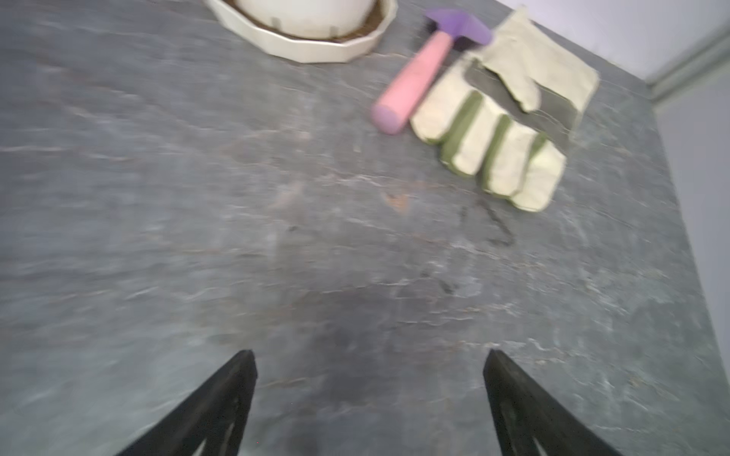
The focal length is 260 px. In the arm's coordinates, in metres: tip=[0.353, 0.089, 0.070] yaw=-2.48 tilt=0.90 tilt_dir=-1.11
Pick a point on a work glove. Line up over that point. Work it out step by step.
Work glove: at (500, 111)
Where the gripper would land: (344, 358)
Error right in the picture ≈ 0.134 m
Error up in the picture ≈ 0.190 m
Picture right, in the arm's axes = (cos(yaw), sin(yaw)) = (cos(-2.48), sin(-2.48)) = (-0.789, -0.614)
Picture up, in the arm's axes = (-sin(yaw), cos(yaw)) = (0.614, -0.789)
Move = error right × picture right + error up × picture up = 0.134 × (-0.789, -0.614) + 0.190 × (0.614, -0.789) = (0.011, -0.232) m
Goal = tip + move = (0.353, 0.089) + (0.011, -0.232) = (0.364, -0.143) m
Distance to move = √(0.011² + (-0.232)²) = 0.232 m
Lined up to begin with (within 0.02 m)? 0.232 ≥ 0.02, so no
